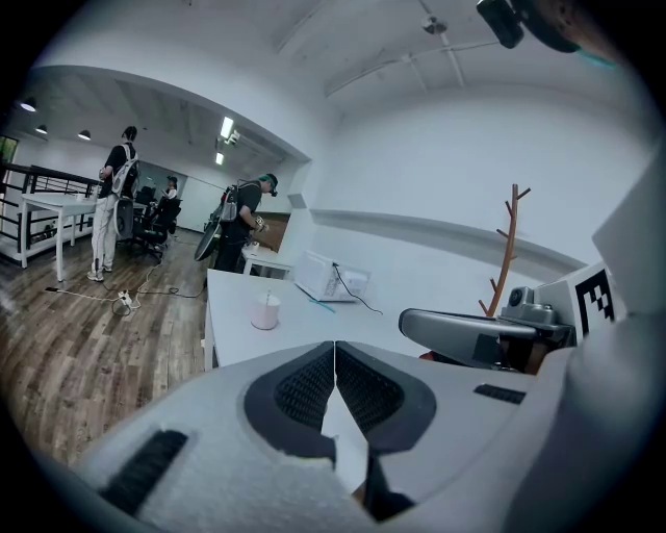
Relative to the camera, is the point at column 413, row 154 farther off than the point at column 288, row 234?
no
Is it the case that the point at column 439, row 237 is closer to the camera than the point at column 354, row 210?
yes
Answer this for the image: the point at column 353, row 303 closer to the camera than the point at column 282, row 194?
yes
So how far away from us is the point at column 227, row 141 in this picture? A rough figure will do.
approximately 2.7 m
